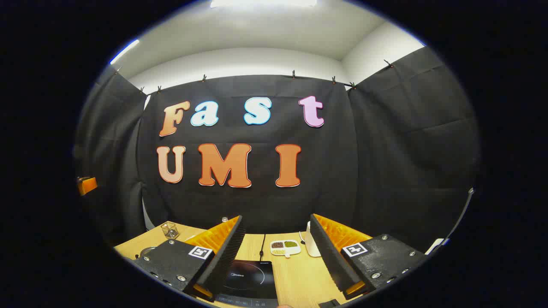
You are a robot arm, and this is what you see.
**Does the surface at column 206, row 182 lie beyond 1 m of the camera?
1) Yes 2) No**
2)

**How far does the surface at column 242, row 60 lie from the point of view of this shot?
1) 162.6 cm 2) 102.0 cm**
2)

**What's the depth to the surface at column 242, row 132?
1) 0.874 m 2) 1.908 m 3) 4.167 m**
1)

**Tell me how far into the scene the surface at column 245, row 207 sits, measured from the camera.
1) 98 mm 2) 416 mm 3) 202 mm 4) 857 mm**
4)

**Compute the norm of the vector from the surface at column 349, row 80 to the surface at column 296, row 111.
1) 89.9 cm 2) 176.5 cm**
1)

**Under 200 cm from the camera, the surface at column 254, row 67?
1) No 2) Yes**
2)

